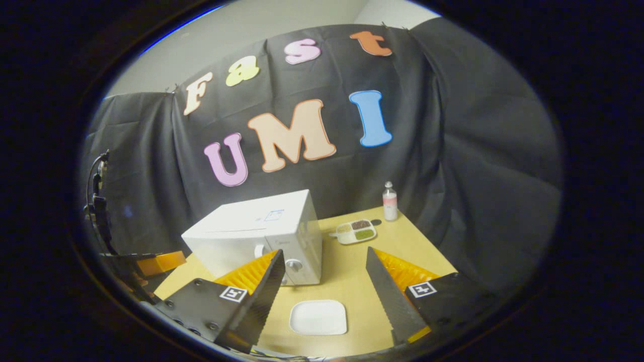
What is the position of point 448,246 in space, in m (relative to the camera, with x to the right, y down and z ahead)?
(0.745, 0.413, 0.667)

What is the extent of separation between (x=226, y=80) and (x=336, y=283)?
1.156 meters

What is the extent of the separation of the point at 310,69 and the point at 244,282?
85.9 centimetres

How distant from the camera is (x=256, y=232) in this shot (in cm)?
33.7

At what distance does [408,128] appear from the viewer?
2.086ft

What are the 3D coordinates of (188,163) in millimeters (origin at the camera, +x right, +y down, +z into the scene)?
(-789, -145, 686)

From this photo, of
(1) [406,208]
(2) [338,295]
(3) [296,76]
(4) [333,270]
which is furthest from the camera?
(1) [406,208]

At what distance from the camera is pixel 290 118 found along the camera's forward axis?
2.134 ft

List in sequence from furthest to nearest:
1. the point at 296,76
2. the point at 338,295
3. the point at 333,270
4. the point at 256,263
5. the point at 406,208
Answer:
1. the point at 406,208
2. the point at 296,76
3. the point at 333,270
4. the point at 338,295
5. the point at 256,263

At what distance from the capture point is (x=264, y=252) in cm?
33.0

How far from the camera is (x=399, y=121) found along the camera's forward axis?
0.642 metres

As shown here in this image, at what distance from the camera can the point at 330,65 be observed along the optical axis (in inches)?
22.17

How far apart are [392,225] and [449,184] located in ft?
1.407

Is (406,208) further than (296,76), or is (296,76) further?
(406,208)

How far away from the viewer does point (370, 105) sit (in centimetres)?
62.2

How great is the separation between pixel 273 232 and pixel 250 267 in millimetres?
234

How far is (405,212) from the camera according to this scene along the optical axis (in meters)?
0.777

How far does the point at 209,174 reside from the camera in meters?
0.724

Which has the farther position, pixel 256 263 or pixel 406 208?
pixel 406 208

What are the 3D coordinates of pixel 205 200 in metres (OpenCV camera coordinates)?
(-0.698, 0.107, 0.759)

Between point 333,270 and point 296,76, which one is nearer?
point 333,270

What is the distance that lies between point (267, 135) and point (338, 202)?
491mm

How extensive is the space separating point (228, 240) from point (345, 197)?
1.838ft
